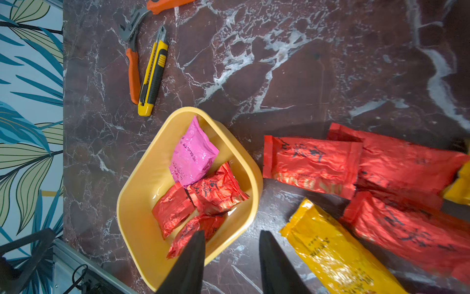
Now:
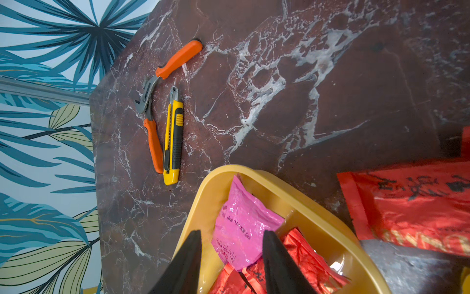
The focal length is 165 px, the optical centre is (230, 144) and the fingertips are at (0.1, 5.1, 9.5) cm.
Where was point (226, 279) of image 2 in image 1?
[174, 191]
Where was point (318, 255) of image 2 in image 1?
[235, 180]
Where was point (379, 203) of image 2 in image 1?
[278, 156]
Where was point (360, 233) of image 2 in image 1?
[265, 174]
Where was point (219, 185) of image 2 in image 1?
[182, 123]
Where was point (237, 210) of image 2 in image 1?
[191, 140]
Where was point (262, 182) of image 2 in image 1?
[213, 126]
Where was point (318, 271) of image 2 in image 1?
[233, 190]
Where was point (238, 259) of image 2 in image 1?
[185, 177]
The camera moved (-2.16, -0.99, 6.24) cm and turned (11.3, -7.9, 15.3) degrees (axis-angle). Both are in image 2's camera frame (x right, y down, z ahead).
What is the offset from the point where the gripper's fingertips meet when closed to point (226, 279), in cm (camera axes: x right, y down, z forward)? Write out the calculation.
In image 1: (174, 191)
Lens distortion: small, but non-square pixels can throw off triangulation
Estimated depth: about 20.4 cm
Right of the camera: about -0.5 cm
Down from the camera: about 15.5 cm
From the fingertips = (right, down, depth) - fingertips = (-0.5, 15.5, 20.4) - (0.1, 5.1, 9.5) = (-0.6, 10.4, 10.9) cm
Between the fingers? no
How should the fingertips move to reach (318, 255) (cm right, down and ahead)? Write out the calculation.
In image 1: (235, 180)
Lens distortion: small
Without the rotation = (235, 180) rotated by (-11.3, 7.9, -15.3) degrees = (274, 211)
Disparity in x = 274 - 318 = -44 px
Pixels from centre = 274 - 230 = 44 px
Depth = (focal length * move right - pixels from centre * move ahead) / disparity = (165 * (-2.16) - 44 * 6.24) / (-44) = (-356.4 - 274.56) / (-44) = -630.96 / (-44) = 14.3 cm
Right of the camera: about 7.6 cm
Down from the camera: about 9.0 cm
From the fingertips = (right, down, depth) - fingertips = (7.6, 9.0, 14.3) - (0.1, 5.1, 9.5) = (7.5, 3.9, 4.8) cm
Between the fingers? no
